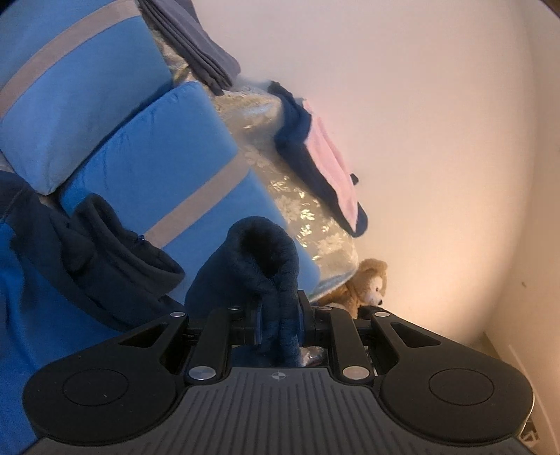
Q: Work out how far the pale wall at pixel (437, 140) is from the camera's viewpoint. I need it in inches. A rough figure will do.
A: 32 inches
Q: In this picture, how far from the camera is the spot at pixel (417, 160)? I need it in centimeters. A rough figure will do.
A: 86 centimeters
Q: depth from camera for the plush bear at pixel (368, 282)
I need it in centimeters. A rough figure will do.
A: 100 centimeters
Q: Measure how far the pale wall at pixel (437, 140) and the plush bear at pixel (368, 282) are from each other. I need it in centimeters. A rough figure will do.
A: 63 centimeters
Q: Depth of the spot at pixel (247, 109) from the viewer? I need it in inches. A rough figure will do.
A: 21 inches
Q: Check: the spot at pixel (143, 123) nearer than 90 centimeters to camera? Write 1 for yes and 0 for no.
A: 1
